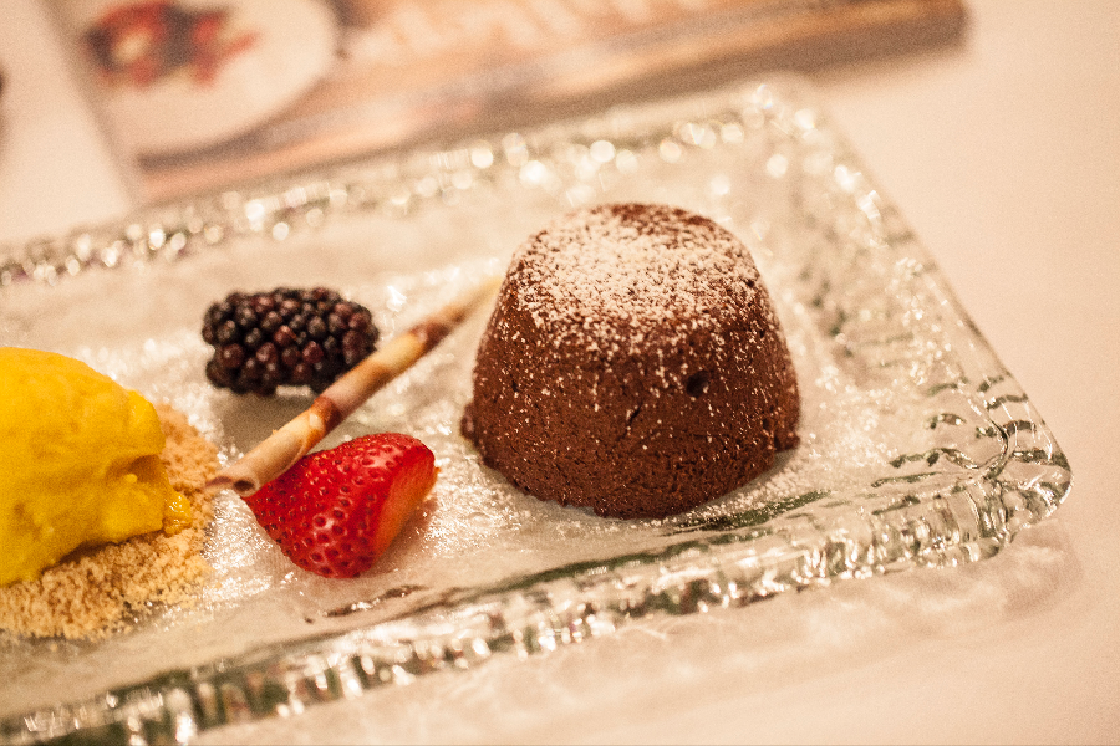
Would you say the chocolate lava cake is behind the spot at pixel [351, 254], depth-wise, from the camera's view? -> No
Is the rolled wafer stick less than 0.2 metres away from where the picture was taken? -> No
Find the distance between the sliced strawberry and the camera. Answer in a sentence. -> The range from the camera to the sliced strawberry is 0.259 metres.
Tell me the distance between the sliced strawberry seen at [345, 502] and the chocolate lava cake seen at [631, 366]. Answer in a sentence. -> distance from the sliced strawberry seen at [345, 502] to the chocolate lava cake seen at [631, 366] is roughly 0.059 metres
